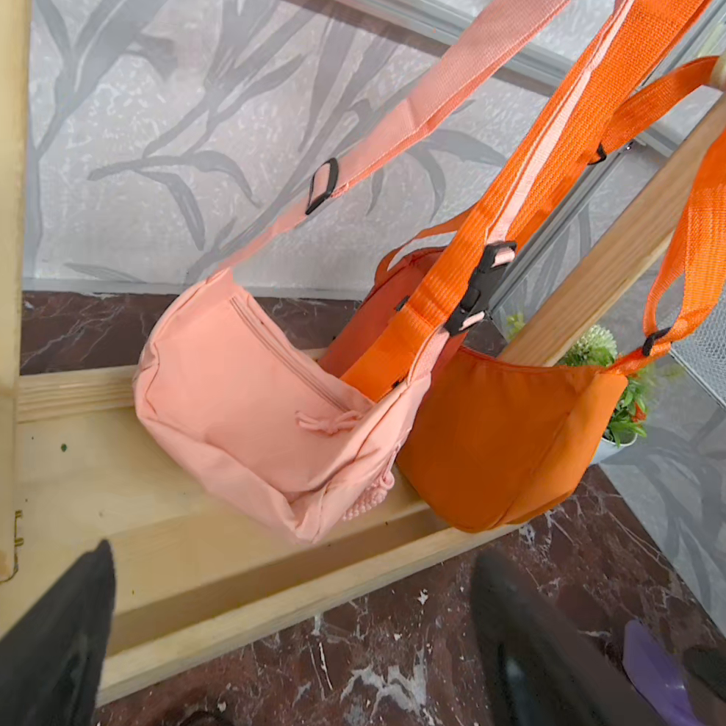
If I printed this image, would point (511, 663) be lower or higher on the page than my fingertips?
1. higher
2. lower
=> 2. lower
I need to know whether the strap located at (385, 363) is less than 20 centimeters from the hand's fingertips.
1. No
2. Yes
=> 1. No
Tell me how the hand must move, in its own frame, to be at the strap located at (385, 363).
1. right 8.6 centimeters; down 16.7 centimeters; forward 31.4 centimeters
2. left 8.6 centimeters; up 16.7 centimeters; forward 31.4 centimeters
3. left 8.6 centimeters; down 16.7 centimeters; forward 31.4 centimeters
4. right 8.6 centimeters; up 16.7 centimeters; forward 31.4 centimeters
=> 1. right 8.6 centimeters; down 16.7 centimeters; forward 31.4 centimeters
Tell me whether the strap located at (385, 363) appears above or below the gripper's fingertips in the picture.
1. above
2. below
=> 1. above
